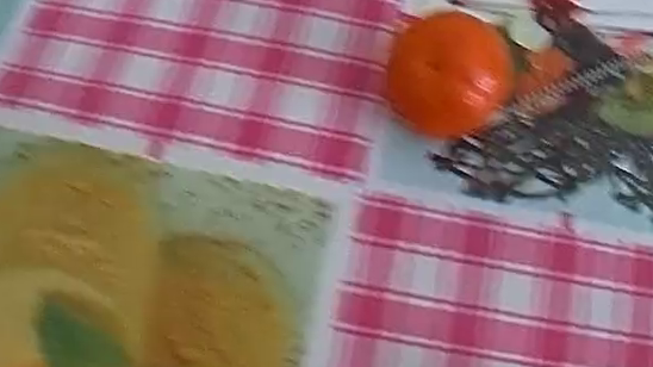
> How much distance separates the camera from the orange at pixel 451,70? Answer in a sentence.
Measured from the camera, the orange at pixel 451,70 is 7.9 in away.
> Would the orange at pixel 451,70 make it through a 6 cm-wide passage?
yes
